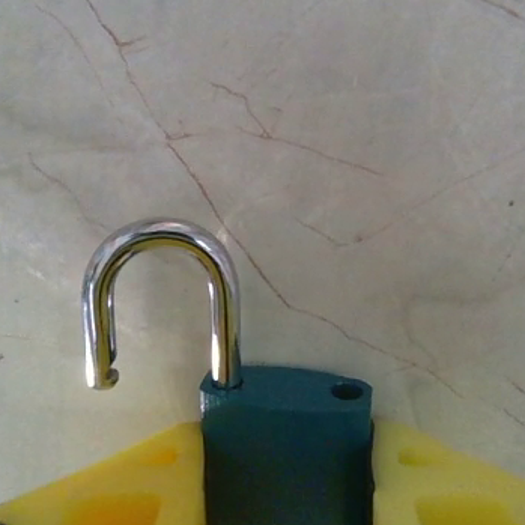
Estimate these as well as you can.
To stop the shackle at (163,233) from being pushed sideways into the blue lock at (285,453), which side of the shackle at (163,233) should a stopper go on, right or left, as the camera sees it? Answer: Right.
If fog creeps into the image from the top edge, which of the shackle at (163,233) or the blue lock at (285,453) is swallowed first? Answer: The shackle.
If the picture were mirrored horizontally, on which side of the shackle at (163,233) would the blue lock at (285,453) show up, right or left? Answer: Left.
